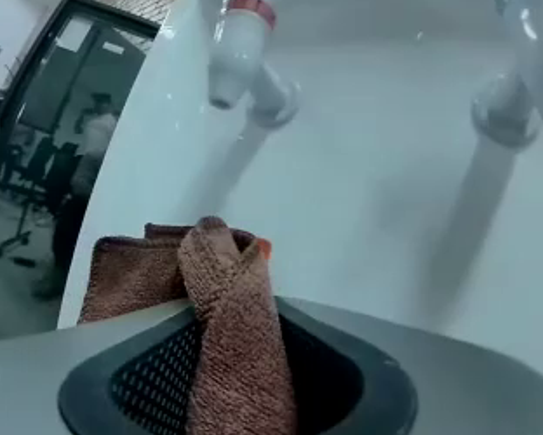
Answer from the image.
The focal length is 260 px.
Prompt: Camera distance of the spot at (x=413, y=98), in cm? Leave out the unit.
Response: 10.2

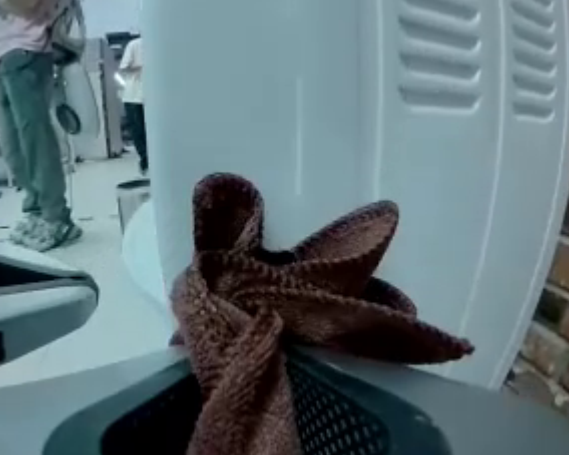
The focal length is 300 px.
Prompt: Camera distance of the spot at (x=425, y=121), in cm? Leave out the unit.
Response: 11.7

